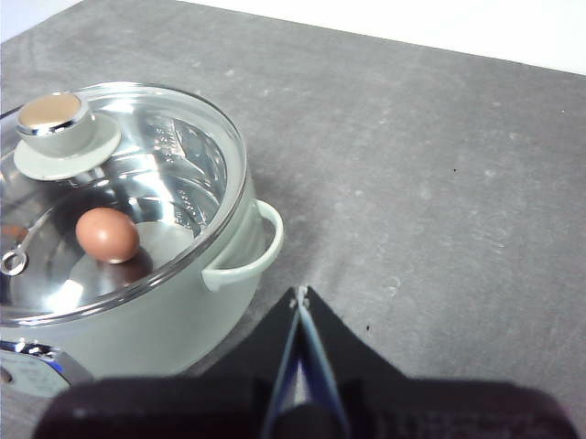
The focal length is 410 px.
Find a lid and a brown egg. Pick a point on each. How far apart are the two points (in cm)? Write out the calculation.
Lid: pixel (151, 153), depth ≈ 39.3 cm
Brown egg: pixel (106, 233), depth ≈ 34.0 cm
Gap in the image plane ≈ 7.7 cm
Depth gap = 39.3 - 34.0 = 5.3 cm
Straight-line distance = √(gap in the image plane² + depth gap²) = √(7.7² + 5.3²) = 9.3 cm
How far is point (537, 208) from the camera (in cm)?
45.1
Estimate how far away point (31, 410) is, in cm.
33.3
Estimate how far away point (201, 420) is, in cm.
5.3
